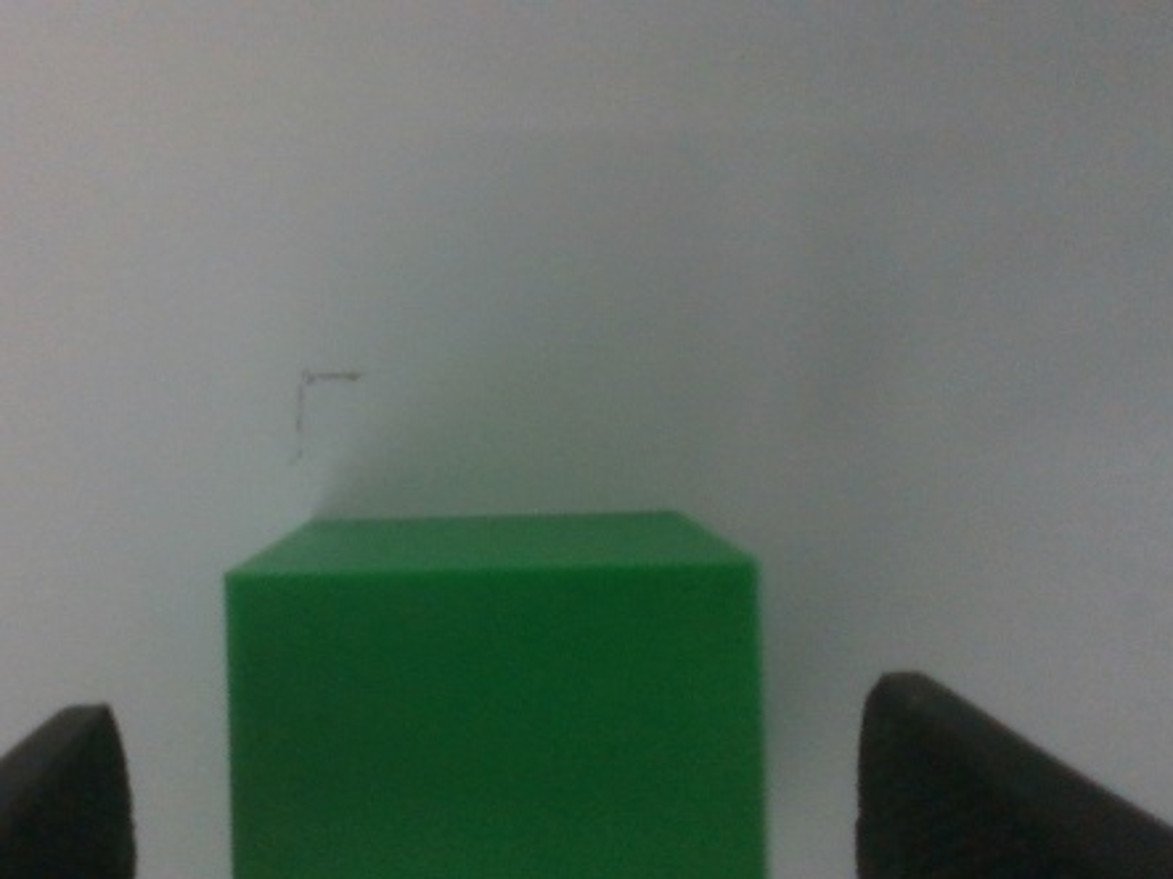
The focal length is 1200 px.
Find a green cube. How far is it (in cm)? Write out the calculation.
Position in the image: (499, 795)
Endpoints: (232, 744), (759, 731)
Size in pixels = sqrt((759 - 232)^2 + (744 - 731)^2) = 527 px
True size ≈ 4.9 cm
Distance from the camera = focal length * true size / size in pixels = 1200 * 4.9 / 527 = 11.2 cm
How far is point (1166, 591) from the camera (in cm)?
15.3
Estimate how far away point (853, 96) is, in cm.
15.3
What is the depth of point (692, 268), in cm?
15.4
